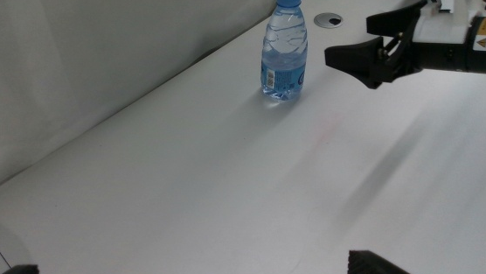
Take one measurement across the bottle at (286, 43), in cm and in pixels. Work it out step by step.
Physical size ≈ 6.0 cm
Edges: (263, 40), (307, 46)
Apparent size = √((307 − 263)² + (46 − 40)²) = 44 px
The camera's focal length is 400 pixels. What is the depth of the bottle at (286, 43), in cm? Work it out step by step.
Distance = focal length × physical size / apparent size = 400 × 6.0 / 44 = 54.5 cm
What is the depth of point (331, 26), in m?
0.687
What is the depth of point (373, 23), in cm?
48.9
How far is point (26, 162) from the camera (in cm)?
52.6
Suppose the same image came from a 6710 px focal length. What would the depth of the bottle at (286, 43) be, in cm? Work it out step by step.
Distance = focal length × physical size / apparent size = 6710 × 6.0 / 44 = 915.0 cm
